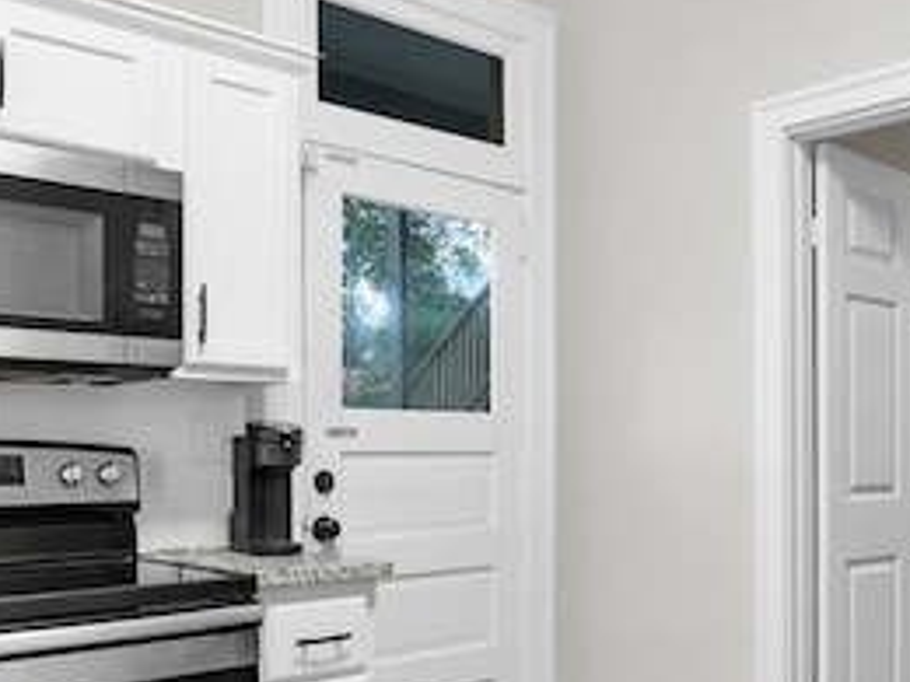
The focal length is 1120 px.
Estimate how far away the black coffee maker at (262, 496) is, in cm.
268.4
